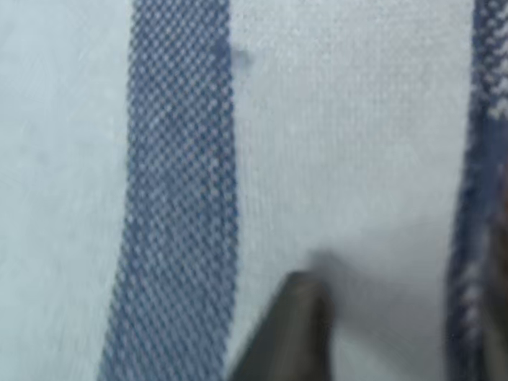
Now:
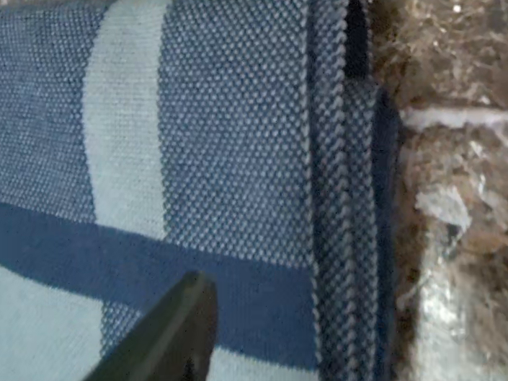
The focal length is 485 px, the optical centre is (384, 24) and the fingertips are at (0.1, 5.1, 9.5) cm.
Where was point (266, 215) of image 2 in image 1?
out of view
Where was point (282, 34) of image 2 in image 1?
out of view
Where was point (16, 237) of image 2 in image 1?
out of view
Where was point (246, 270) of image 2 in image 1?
out of view
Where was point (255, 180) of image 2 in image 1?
out of view
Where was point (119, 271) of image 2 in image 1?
out of view
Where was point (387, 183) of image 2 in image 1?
out of view
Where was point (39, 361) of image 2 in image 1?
[40, 69]
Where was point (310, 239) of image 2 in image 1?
out of view
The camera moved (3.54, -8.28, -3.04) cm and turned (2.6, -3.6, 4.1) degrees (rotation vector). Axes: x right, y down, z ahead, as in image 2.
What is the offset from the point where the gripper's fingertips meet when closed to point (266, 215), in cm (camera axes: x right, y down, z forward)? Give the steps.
Match in image 1: out of view, so can't triangulate
Depth ~ 12.0 cm
Right of the camera ~ -2.9 cm
Down from the camera ~ 4.4 cm
From the fingertips = (right, down, depth) - fingertips = (-2.9, 4.4, 12.0) - (0.1, 5.1, 9.5) = (-3.0, -0.7, 2.5) cm
Would the fingertips close on that exact spot? no
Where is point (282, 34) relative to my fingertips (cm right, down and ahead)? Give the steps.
Match in image 1: out of view, so can't triangulate
Depth ~ 11.9 cm
Right of the camera = (x - centre x) * depth / focal length = (282 - 384) * 11.9 / 485 = -2.5 cm
Down from the camera = (y - centre y) * depth / focal length = (34 - 24) * 11.9 / 485 = 0.2 cm
From the fingertips = (right, down, depth) - fingertips = (-2.5, 0.2, 11.9) - (0.1, 5.1, 9.5) = (-2.6, -4.9, 2.4) cm
Would the fingertips close on that exact spot? no
